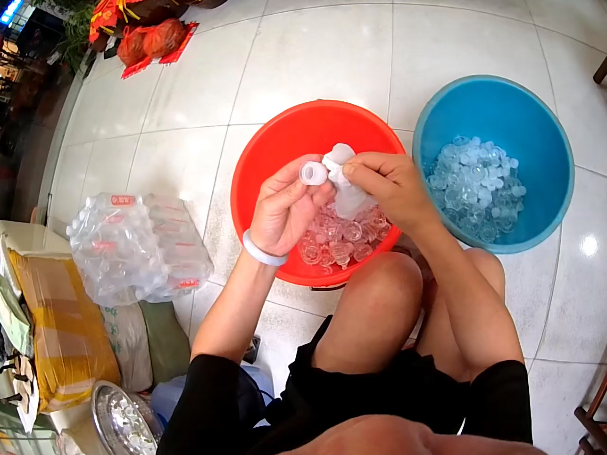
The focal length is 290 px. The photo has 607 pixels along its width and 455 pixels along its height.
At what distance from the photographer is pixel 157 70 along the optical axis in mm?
1221

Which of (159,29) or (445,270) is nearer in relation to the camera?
(445,270)

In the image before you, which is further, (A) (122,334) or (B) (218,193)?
(B) (218,193)

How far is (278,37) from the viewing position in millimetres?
980

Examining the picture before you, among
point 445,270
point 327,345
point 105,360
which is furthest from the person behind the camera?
point 105,360

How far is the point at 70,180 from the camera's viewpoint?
56.86 inches

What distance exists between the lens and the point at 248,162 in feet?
1.901

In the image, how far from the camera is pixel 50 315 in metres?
0.510

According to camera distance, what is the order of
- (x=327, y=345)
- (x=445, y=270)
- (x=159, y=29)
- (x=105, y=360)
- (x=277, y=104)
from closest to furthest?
1. (x=445, y=270)
2. (x=327, y=345)
3. (x=105, y=360)
4. (x=277, y=104)
5. (x=159, y=29)

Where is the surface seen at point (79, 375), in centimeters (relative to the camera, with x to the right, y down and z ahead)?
(-59.0, 39.1, 51.8)

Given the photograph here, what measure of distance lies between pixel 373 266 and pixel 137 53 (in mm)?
1710

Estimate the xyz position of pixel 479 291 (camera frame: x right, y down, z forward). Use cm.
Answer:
(19.2, 6.8, 26.7)

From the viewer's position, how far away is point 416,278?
14.45 inches

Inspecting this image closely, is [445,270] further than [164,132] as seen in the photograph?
No

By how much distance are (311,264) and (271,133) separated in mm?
307

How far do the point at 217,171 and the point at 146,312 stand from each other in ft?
1.892

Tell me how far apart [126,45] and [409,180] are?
5.722ft

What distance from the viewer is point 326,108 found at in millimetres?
536

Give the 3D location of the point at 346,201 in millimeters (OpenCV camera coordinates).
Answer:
(47, -28, 319)

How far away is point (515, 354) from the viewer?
0.821ft

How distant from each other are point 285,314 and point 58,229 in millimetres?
1754

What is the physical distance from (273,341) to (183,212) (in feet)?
1.872

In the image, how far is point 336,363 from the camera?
39.7 cm
